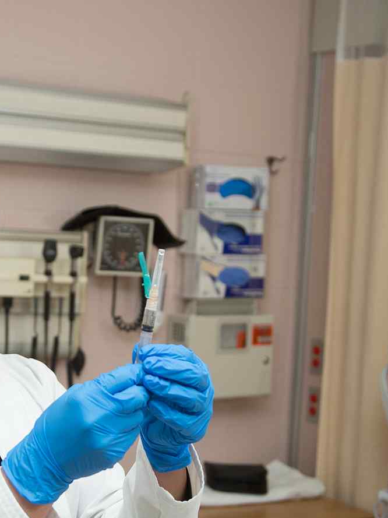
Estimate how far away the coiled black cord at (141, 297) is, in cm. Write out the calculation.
Edge pixels: (139, 277), (137, 330)
Physical size ~ 20.5 cm
Apparent size = sqrt((139 - 137)**2 + (330 - 277)**2) = 53 px
Focal length ~ 800 px
Distance = focal length * physical size / apparent size = 800 * 20.5 / 53 = 309.4 cm
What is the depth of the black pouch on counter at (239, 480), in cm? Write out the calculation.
Edge pixels: (205, 477), (268, 479)
Physical size ~ 23.7 cm
Apparent size = sqrt((268 - 205)**2 + (479 - 477)**2) = 63 px
Distance = focal length * physical size / apparent size = 800 * 23.7 / 63 = 301.0 cm
